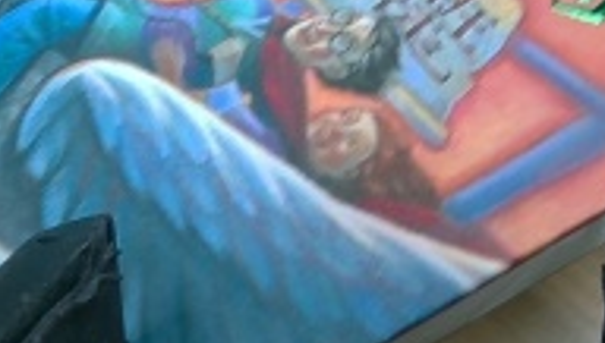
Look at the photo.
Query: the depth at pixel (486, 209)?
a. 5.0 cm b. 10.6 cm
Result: b
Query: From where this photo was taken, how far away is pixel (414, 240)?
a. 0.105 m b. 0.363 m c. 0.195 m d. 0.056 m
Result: a
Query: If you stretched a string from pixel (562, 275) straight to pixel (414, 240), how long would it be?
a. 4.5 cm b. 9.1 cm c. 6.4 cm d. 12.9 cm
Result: b
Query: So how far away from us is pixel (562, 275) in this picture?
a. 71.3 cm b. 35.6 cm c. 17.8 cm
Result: c
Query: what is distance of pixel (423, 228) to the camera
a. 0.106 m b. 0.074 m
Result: a
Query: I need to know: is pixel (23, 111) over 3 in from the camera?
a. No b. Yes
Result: b
